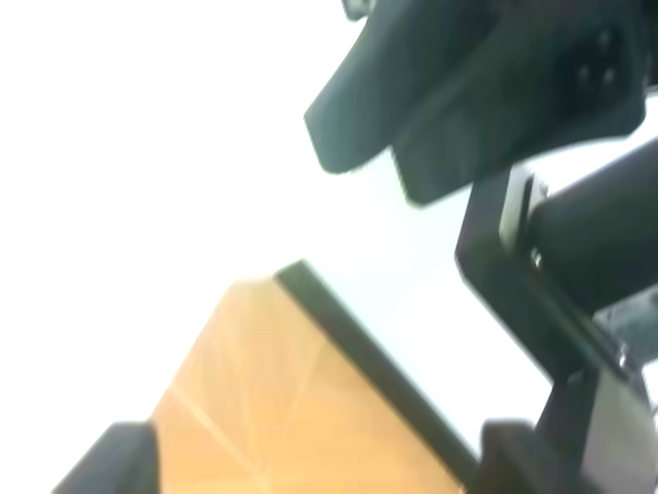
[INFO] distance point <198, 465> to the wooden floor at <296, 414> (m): 0.25
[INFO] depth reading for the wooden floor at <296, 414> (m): 1.62
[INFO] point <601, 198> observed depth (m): 0.46
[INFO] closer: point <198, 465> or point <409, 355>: point <198, 465>
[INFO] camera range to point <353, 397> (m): 1.75
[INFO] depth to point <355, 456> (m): 1.69
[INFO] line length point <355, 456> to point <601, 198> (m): 1.29
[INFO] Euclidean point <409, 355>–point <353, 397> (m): 0.14
